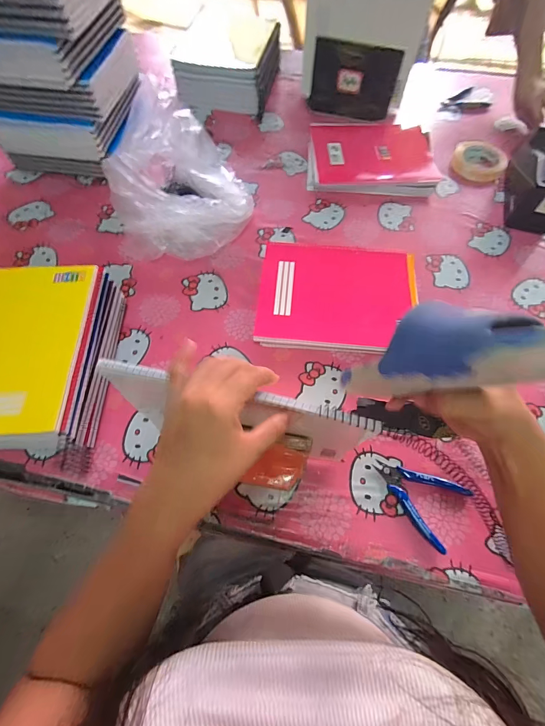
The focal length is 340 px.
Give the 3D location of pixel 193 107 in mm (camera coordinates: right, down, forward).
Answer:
(-197, -636, 838)

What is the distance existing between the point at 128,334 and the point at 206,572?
38.9 centimetres

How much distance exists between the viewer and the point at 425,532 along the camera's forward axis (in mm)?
409

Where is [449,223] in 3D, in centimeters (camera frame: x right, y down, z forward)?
(35.3, -27.9, 67.0)

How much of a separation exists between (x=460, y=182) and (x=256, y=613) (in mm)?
849

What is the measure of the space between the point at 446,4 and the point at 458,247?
49.86 inches

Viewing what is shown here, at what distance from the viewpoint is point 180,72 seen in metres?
0.790

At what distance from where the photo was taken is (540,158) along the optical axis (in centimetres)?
62.7

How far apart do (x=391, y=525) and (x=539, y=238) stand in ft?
2.026

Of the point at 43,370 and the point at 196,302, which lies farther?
the point at 43,370

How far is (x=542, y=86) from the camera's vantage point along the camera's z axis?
761 mm

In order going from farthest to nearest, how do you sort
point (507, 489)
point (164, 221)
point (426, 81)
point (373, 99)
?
1. point (426, 81)
2. point (373, 99)
3. point (164, 221)
4. point (507, 489)

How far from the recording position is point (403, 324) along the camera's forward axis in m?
0.224

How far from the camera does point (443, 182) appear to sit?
2.338 ft

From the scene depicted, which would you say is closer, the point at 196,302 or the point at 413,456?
the point at 413,456

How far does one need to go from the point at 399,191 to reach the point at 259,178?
297 mm

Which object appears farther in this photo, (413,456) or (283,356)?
(283,356)

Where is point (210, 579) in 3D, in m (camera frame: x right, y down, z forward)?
(-0.089, 0.311, 0.483)

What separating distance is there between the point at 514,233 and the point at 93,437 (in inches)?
32.40

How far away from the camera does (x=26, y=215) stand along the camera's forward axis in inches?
26.49

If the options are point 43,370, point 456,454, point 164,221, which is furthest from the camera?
point 43,370

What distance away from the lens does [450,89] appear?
2.897ft

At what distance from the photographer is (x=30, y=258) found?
0.618 meters
